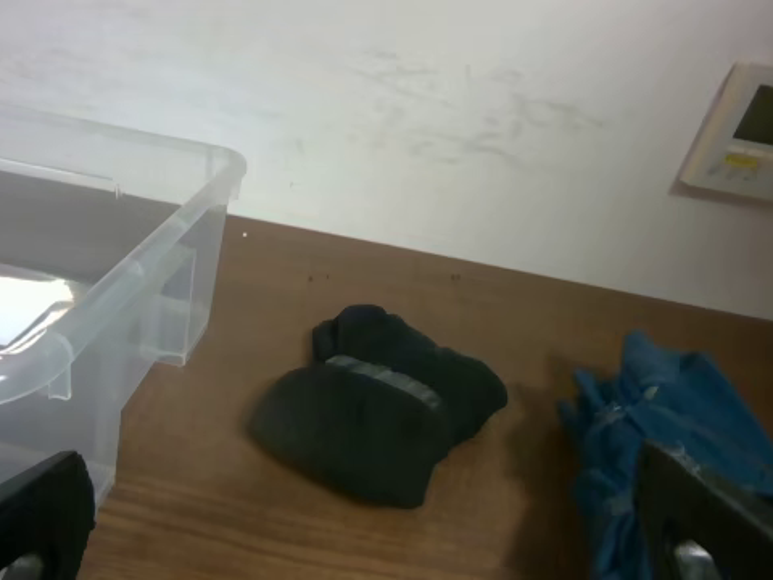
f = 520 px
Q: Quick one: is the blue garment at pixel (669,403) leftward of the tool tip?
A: no
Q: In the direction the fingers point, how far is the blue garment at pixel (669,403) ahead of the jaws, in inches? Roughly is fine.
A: 8 in in the pointing direction.
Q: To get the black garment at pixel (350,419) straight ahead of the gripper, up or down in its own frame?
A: You'd move down.
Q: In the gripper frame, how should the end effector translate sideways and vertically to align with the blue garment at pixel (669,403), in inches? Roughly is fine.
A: The gripper should go 9 in to the right and 6 in down.
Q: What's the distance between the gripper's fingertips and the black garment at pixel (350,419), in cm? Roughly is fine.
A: Estimated at 21 cm.
